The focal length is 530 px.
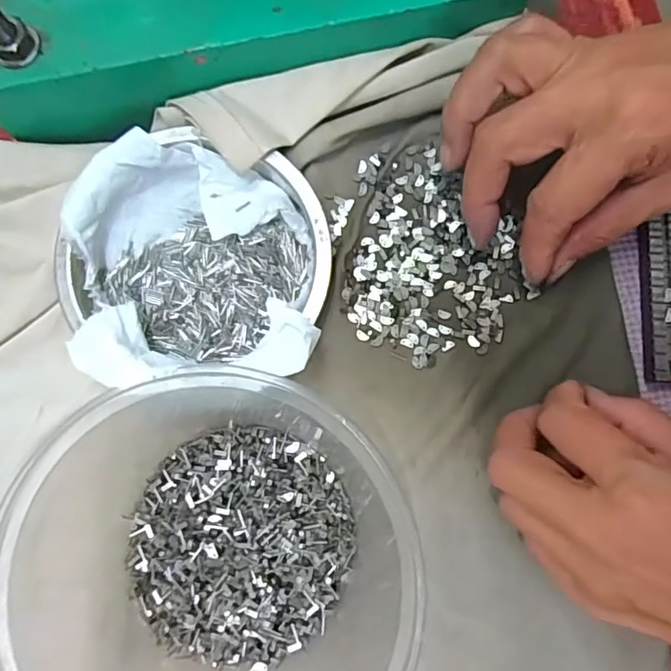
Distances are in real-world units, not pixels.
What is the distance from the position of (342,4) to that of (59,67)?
12.6 centimetres

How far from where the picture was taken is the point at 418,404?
246 mm

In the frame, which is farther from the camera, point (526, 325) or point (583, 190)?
point (526, 325)

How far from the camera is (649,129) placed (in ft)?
0.591

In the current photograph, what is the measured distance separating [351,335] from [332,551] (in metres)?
0.098

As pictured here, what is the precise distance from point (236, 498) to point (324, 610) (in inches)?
2.43

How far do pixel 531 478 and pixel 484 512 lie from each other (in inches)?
1.91

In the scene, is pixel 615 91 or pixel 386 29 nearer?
pixel 615 91

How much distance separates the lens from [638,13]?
0.292m

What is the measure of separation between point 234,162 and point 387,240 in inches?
3.18

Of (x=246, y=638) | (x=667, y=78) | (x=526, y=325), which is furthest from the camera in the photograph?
(x=526, y=325)

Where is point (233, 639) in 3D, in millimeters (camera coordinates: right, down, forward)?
(-43, 128, 222)

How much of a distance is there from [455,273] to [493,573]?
0.138m

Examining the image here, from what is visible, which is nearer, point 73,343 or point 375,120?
point 73,343

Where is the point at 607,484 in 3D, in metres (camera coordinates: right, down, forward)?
(0.093, 0.051, 0.179)

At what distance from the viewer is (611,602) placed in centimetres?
19.1

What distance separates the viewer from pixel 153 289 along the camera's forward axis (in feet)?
0.849

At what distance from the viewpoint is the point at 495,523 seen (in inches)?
9.29

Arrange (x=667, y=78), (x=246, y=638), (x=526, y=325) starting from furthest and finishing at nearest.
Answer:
(x=526, y=325) > (x=246, y=638) > (x=667, y=78)

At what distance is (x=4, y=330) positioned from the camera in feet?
0.851

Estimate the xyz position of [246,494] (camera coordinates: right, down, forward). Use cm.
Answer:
(-3.9, 7.1, 23.3)

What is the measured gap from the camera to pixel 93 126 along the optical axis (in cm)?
26.4

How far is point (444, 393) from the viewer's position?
0.246 meters
